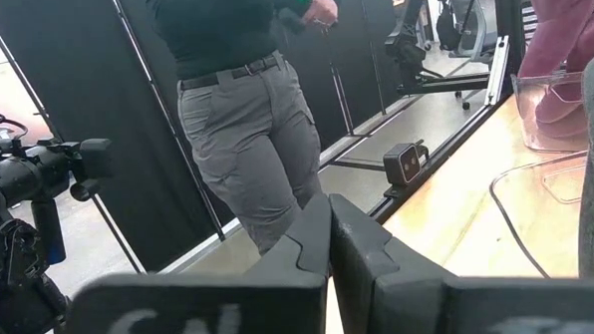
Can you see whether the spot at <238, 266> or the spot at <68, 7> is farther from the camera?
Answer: the spot at <238, 266>
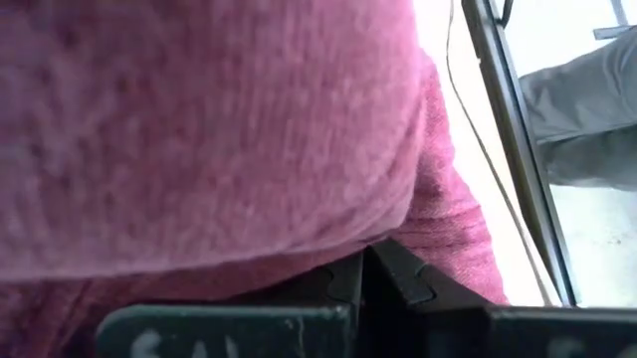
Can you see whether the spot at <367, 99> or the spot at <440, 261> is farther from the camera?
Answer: the spot at <440, 261>
